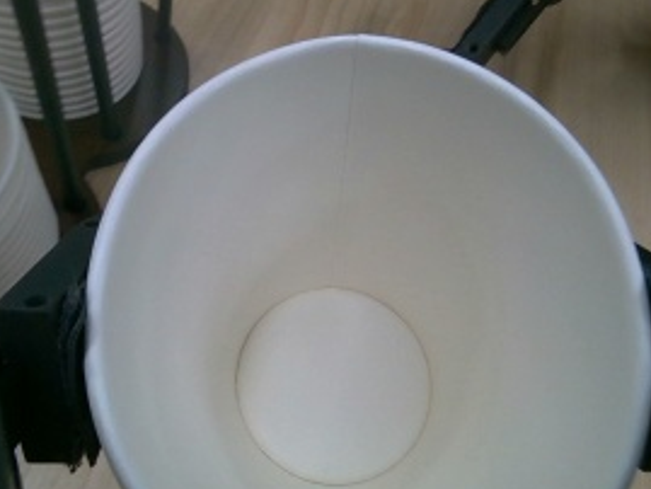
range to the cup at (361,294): 13.5 cm.
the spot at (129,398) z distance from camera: 6.8 cm.
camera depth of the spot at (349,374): 12.7 cm.
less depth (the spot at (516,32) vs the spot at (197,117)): The spot at (197,117).
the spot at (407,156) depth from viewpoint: 9.5 cm.
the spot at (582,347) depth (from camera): 7.8 cm.
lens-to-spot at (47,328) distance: 6.1 cm.
